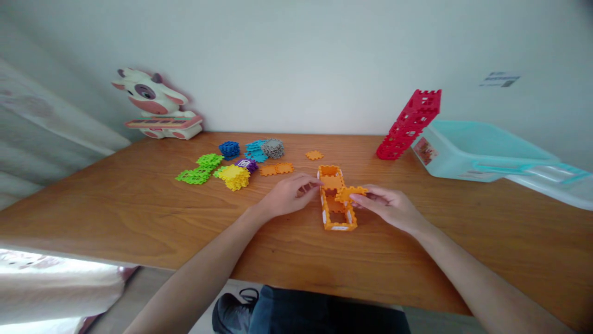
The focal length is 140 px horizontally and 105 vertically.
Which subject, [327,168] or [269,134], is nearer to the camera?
[327,168]

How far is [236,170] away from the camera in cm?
37.5

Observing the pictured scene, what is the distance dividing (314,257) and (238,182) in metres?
0.265

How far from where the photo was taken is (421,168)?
1.440ft

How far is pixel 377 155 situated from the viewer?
48.2 cm

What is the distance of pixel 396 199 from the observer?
0.812 feet

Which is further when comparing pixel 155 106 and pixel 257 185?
pixel 155 106

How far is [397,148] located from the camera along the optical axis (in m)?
0.429

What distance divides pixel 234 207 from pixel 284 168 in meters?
0.193

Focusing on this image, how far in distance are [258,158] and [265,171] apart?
3.39 inches

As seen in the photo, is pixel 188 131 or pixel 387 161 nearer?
pixel 387 161

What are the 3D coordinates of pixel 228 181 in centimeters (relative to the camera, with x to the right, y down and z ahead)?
(-15.7, 6.1, 35.5)

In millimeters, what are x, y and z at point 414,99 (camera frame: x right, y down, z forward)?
(290, -197, 341)

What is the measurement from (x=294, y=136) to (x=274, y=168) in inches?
10.17

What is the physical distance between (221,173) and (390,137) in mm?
512

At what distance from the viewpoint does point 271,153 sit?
475mm

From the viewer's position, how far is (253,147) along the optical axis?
0.537m

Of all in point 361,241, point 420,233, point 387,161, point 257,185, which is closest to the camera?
point 420,233

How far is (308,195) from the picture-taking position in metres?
0.290

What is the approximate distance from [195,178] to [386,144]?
0.601 m

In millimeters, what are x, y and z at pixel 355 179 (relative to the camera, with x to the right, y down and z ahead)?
(178, 64, 404)

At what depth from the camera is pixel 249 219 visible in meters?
0.253

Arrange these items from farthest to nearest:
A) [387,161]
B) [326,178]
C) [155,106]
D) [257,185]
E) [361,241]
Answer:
[155,106], [387,161], [257,185], [326,178], [361,241]
